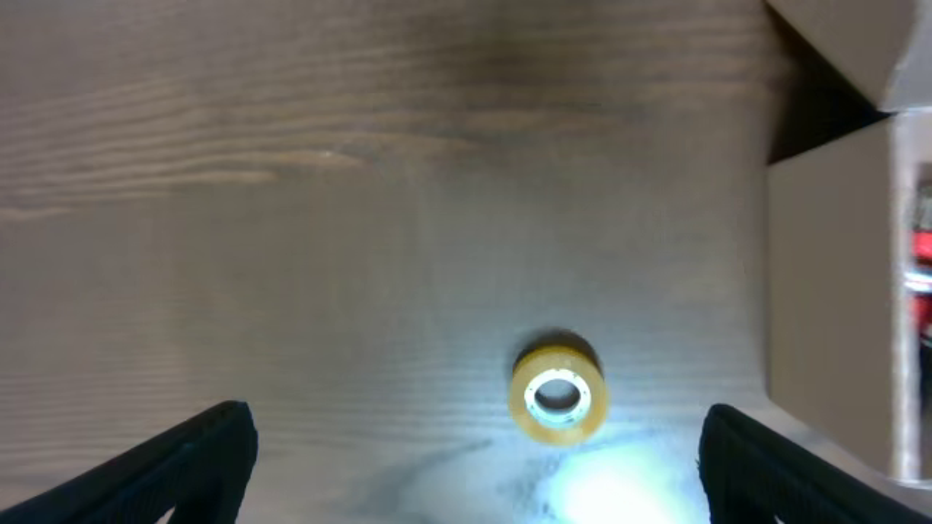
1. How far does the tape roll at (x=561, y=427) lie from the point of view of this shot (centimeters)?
26.9 centimeters from the camera.
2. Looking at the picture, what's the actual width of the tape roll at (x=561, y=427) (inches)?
2.2 inches wide.
